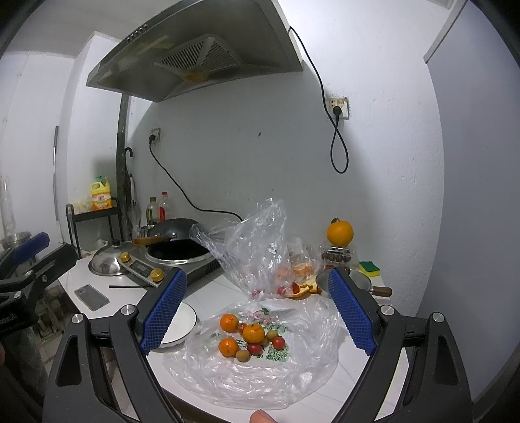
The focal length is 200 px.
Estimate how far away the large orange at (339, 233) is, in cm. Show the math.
Actual size ≈ 9.5 cm
Endpoints: (335, 247), (344, 220)
Size in pixels = √((344 − 335)² + (247 − 220)²) = 28 px
Distance = focal length × actual size / size in pixels = 200 × 9.5 / 28 = 67.9 cm
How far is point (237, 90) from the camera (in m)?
0.818
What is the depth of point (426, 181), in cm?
57.8
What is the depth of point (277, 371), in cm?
28.6
